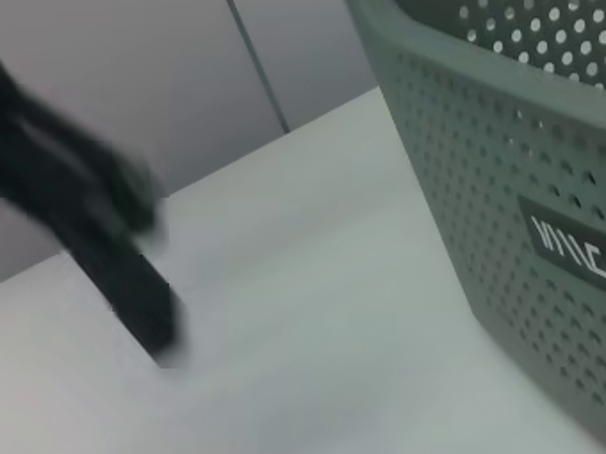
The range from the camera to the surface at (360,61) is 33.8 inches.
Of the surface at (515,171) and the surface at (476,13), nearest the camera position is the surface at (515,171).
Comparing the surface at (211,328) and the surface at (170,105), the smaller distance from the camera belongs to the surface at (211,328).
